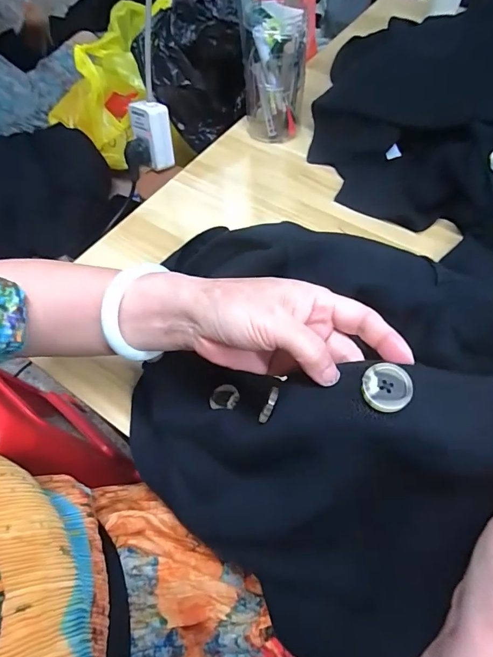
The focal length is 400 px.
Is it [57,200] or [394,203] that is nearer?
[394,203]

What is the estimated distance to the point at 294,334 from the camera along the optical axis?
225 millimetres

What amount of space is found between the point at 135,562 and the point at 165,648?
0.238ft

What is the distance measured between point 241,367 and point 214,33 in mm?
534

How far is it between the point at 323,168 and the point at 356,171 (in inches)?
1.88

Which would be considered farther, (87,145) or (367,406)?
(87,145)

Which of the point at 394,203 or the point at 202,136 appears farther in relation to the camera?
the point at 202,136

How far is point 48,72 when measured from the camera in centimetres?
145.1

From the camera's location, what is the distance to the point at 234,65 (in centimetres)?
64.6

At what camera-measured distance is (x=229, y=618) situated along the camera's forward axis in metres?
0.428

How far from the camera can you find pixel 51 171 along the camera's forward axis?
0.756m

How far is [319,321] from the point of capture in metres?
0.246

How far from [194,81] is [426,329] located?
19.45 inches

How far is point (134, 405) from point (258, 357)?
0.606 feet

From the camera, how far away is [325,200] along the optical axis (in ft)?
1.805

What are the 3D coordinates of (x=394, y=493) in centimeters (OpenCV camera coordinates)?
(9.2, 10.2, 24.5)

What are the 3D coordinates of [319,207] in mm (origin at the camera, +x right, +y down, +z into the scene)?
(99, -162, 546)

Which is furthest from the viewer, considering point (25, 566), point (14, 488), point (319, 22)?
point (319, 22)

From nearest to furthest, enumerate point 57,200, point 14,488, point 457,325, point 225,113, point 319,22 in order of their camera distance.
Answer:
point 14,488
point 457,325
point 225,113
point 57,200
point 319,22

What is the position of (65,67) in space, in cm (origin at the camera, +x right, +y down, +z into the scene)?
(-64.2, -92.2, 146.4)

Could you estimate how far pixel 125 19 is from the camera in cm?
87.4

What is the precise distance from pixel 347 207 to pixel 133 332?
37.7 centimetres

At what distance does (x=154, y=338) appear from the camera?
0.277 metres
